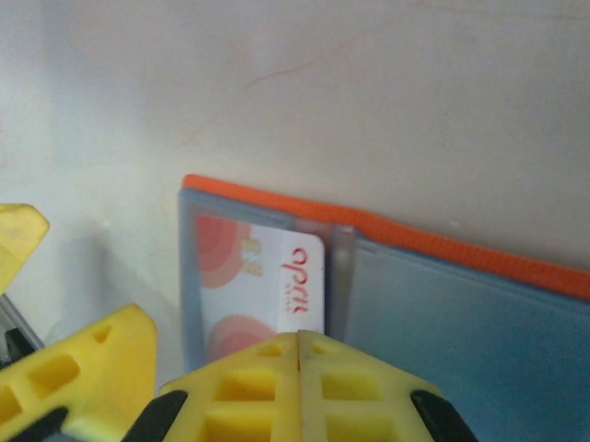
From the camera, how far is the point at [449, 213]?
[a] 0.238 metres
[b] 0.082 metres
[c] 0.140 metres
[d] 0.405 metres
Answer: [b] 0.082 metres
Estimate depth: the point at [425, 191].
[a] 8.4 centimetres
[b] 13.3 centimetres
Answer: [a] 8.4 centimetres
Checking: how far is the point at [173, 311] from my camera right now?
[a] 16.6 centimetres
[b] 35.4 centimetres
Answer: [a] 16.6 centimetres
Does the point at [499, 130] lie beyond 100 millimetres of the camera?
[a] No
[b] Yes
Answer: [a] No
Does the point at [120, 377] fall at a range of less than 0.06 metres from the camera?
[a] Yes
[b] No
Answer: [b] No
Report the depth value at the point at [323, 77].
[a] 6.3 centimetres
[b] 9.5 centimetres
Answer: [b] 9.5 centimetres
